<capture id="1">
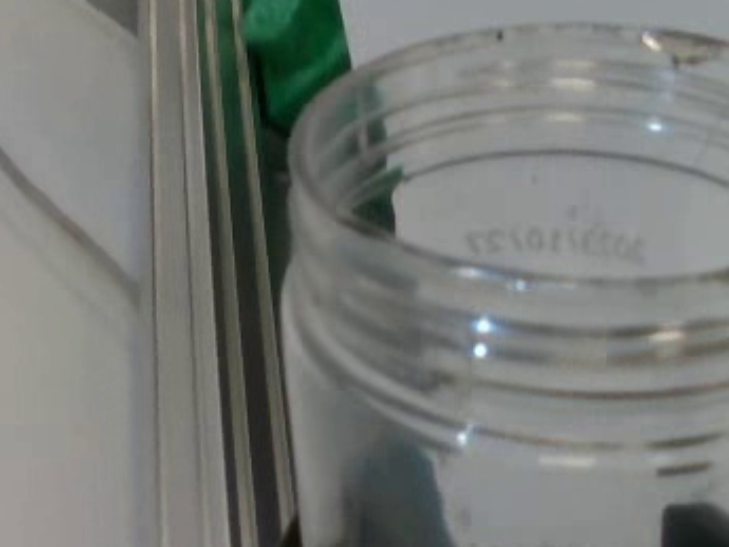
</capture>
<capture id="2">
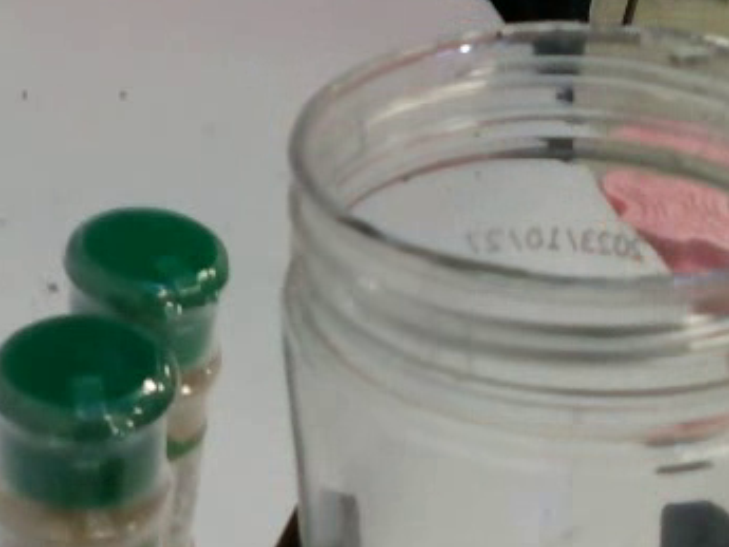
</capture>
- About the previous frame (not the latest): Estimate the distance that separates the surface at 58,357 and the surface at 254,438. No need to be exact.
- Roughly 13 cm.
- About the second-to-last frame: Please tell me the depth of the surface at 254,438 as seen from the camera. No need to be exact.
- Roughly 63 cm.
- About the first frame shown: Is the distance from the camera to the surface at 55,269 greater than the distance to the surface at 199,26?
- no
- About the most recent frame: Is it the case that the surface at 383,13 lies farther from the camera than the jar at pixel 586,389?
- yes
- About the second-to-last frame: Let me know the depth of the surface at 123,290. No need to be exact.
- About 76 cm.
